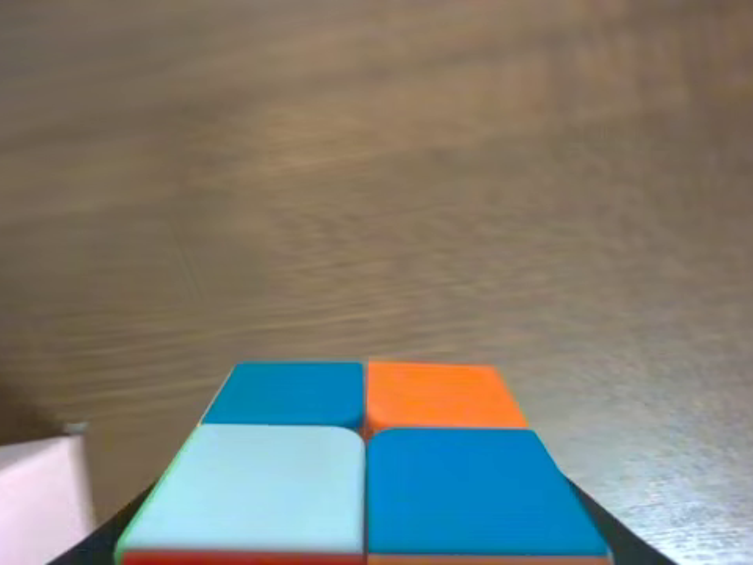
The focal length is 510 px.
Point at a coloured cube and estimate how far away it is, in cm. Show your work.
Location: (471, 501)
Endpoints: (367, 496), (574, 496)
Apparent span = 574 - 367 = 207 px
True span ≈ 2.7 cm
Distance = focal length * true span / apparent span = 510 * 2.7 / 207 = 6.7 cm
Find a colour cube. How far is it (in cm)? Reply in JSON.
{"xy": [262, 501], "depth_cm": 6.3}
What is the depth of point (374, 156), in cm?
24.4
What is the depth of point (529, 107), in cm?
23.9
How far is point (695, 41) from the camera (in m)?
0.235
